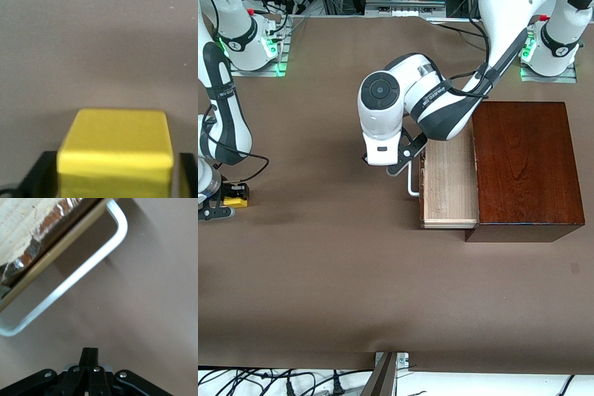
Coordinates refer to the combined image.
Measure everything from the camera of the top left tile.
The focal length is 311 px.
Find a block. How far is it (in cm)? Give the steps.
Position in the image: (115, 183)
Edges: (57, 177), (171, 177)
Size in the image = 171 - 57 = 114 px
Actual size: about 4.9 cm
Depth = focal length * actual size / size in the image = 311 * 4.9 / 114 = 13.4 cm
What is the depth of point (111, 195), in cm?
13.3
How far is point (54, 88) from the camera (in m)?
0.174
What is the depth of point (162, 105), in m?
0.177
